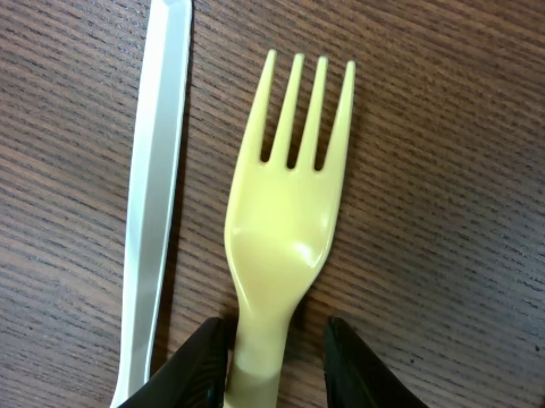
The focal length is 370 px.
lens-to-pixel [404, 91] distance: 8.4 cm.
pixel [352, 354] vs pixel [203, 195] nearer: Pixel [352, 354].
depth of pixel [160, 153]: 8.9 cm.
pixel [416, 155] depth from viewpoint: 8.7 cm.
pixel [352, 354] distance from pixel [416, 155]: 4.8 cm.
pixel [471, 66] depth from viewpoint: 8.2 cm.
range to pixel [67, 266]: 9.9 cm.
